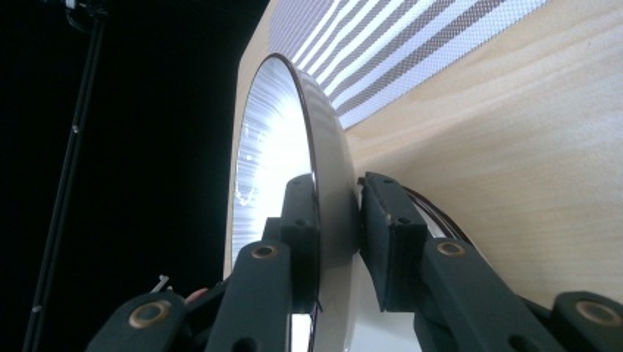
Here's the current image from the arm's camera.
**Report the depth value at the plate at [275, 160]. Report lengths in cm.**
Around 21.6 cm.

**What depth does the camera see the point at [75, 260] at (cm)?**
Close to 117.1 cm.

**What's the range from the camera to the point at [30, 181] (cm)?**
It's about 114.5 cm away.

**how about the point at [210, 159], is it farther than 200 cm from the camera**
Nope

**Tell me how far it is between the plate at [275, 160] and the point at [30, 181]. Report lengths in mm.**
Approximately 1359 mm.

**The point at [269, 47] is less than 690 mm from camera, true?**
Yep

